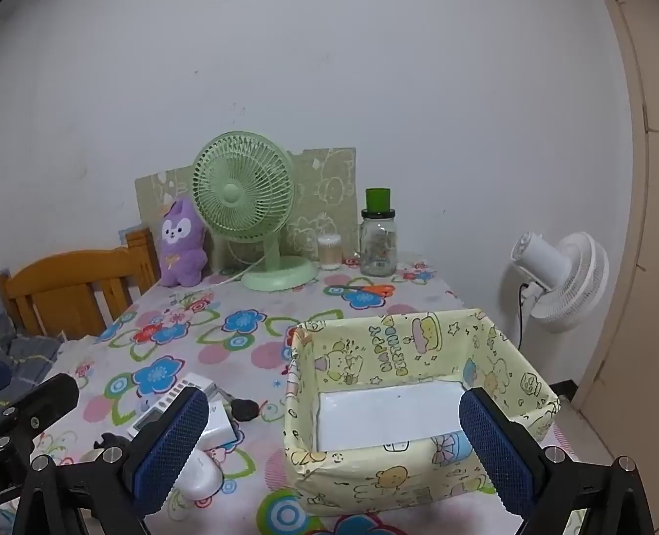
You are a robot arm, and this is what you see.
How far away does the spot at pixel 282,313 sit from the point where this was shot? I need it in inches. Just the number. 20.3
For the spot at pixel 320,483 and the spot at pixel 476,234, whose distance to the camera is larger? spot at pixel 476,234
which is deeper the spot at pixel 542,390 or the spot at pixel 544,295 spot at pixel 544,295
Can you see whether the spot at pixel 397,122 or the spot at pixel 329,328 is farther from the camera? spot at pixel 397,122
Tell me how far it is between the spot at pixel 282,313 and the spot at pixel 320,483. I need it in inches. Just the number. 15.0
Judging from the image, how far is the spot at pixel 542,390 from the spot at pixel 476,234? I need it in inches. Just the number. 26.2
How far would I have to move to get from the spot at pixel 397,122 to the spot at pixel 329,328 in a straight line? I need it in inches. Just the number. 23.3
